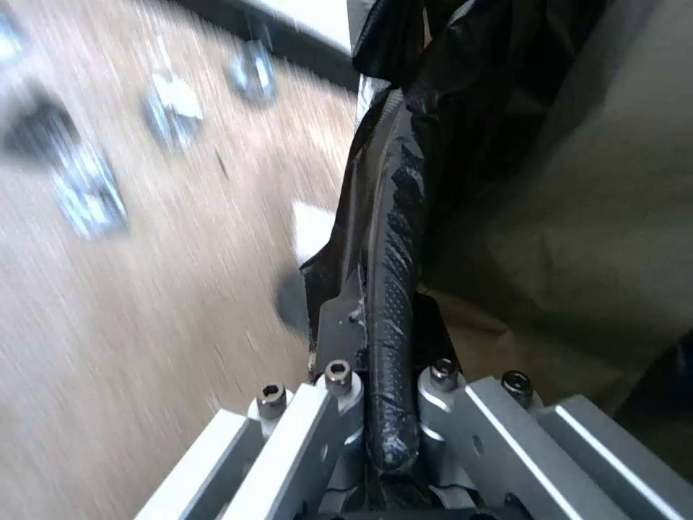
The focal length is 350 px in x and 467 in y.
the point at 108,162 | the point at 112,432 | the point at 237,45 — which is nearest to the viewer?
the point at 112,432

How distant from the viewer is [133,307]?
1.030 ft

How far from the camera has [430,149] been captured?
123 millimetres

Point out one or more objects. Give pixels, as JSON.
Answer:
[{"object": "bin wall", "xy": [621, 217]}]

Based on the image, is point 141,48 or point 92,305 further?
point 141,48

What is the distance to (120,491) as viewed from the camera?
0.886 ft

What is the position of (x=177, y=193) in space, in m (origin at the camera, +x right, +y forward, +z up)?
(-0.177, 0.363, 0.056)

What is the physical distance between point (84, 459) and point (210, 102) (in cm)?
29.7

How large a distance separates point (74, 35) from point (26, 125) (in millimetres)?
92

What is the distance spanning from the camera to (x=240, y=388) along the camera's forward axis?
333 millimetres

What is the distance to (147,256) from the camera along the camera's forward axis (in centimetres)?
33.2

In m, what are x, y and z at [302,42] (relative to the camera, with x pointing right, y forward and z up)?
(-0.059, 0.454, 0.218)

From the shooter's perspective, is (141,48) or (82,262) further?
(141,48)

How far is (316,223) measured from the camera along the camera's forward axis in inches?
16.98

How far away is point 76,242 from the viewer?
31.0 centimetres

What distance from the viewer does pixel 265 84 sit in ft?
1.49

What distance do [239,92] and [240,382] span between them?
0.27 meters

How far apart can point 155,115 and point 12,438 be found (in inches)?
9.90
